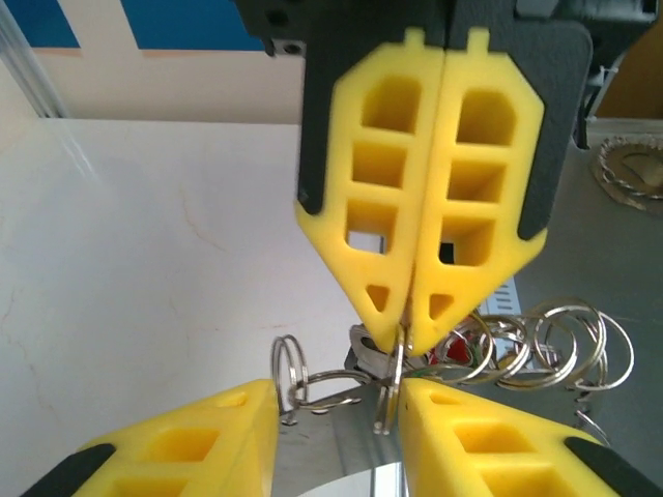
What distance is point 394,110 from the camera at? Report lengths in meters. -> approximately 0.082 meters
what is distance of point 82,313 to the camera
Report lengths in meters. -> approximately 0.516 meters
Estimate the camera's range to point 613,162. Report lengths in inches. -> approximately 25.9 inches
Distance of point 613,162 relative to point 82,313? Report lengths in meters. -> approximately 0.823 meters
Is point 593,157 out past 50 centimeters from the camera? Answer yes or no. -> yes
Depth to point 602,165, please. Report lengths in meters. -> approximately 0.648 meters
